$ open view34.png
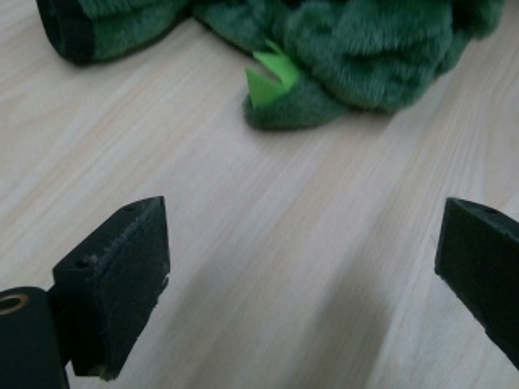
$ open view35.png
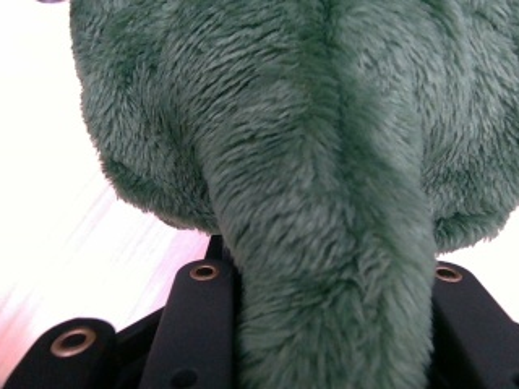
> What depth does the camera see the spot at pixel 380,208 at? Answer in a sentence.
From the lens, the spot at pixel 380,208 is about 6.3 cm away.
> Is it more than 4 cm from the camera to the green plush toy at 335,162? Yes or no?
yes
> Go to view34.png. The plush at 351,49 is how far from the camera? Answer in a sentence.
The plush at 351,49 has a depth from the camera of 12.8 cm.
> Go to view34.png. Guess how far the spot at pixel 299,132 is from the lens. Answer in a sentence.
Looking through the camera, the spot at pixel 299,132 is about 14.9 cm away.
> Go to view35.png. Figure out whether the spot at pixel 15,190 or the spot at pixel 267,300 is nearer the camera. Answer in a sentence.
Of the spot at pixel 15,190 and the spot at pixel 267,300, the one nearer the lens is the spot at pixel 267,300.
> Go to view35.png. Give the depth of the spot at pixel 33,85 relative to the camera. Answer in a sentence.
The z-distance from the camera to the spot at pixel 33,85 is 30.1 cm.
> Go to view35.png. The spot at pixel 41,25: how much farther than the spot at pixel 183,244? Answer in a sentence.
Taking the spot at pixel 183,244 as the reference, the spot at pixel 41,25 is farther away by 6.7 cm.
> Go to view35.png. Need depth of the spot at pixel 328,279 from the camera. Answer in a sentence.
From the lens, the spot at pixel 328,279 is about 6.2 cm away.
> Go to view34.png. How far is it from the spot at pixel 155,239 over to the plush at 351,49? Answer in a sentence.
The 3D distance between the spot at pixel 155,239 and the plush at 351,49 comes to 9.7 cm.
